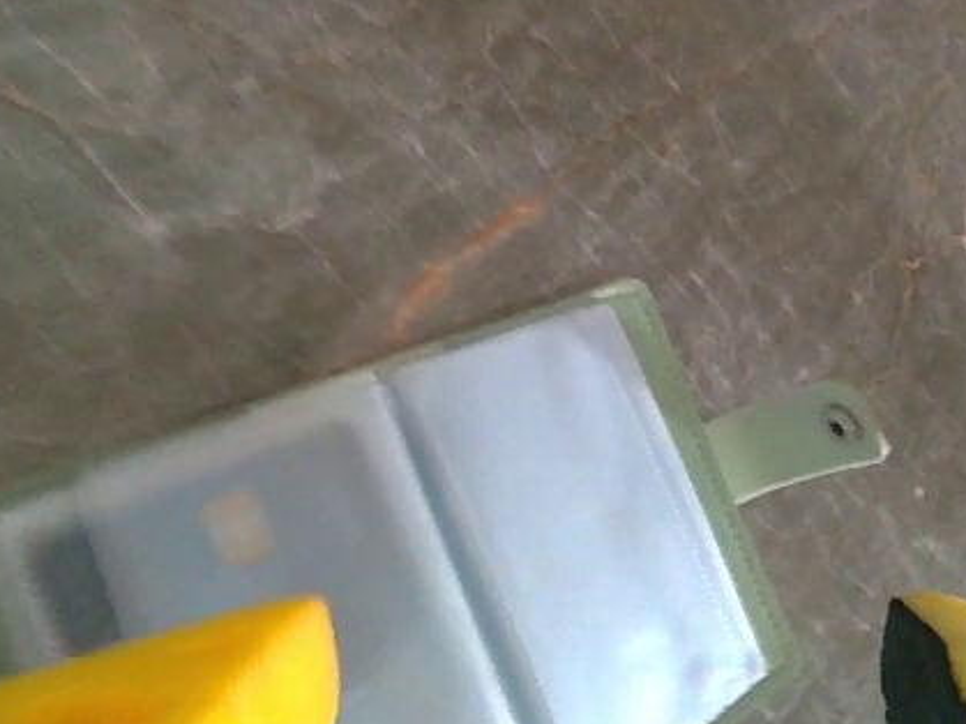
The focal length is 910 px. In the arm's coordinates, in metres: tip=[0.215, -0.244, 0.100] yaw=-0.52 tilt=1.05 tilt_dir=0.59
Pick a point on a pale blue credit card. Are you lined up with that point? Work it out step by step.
Pale blue credit card: at (215, 549)
Going straight down, the gripper lands at: (302, 681)
Gap right in the picture ≈ -0.019 m
Gap up in the picture ≈ 0.020 m
Picture right, in the arm's axes = (cos(yaw), sin(yaw)) = (cos(-0.52), sin(-0.52)) = (0.868, -0.497)
Picture up, in the arm's axes = (-sin(yaw), cos(yaw)) = (0.497, 0.868)
Move = gap right × picture right + gap up × picture up = -0.019 × (0.868, -0.497) + 0.020 × (0.497, 0.868) = (-0.007, 0.027) m
Goal = tip + move = (0.215, -0.244) + (-0.007, 0.027) = (0.208, -0.217) m
Length of the move = √((-0.007)² + 0.027²) = 0.028 m
Lined up (within 0.02 m)? 0.028 ≥ 0.02, so no
